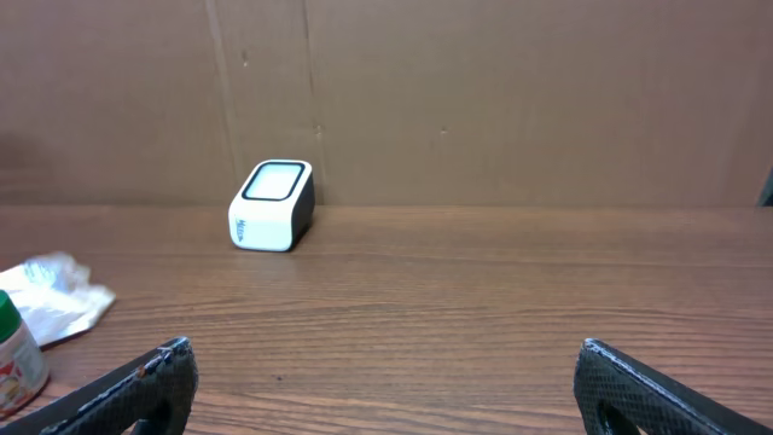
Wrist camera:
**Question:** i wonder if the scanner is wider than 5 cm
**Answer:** Yes.

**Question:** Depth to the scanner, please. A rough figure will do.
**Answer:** 50 cm.

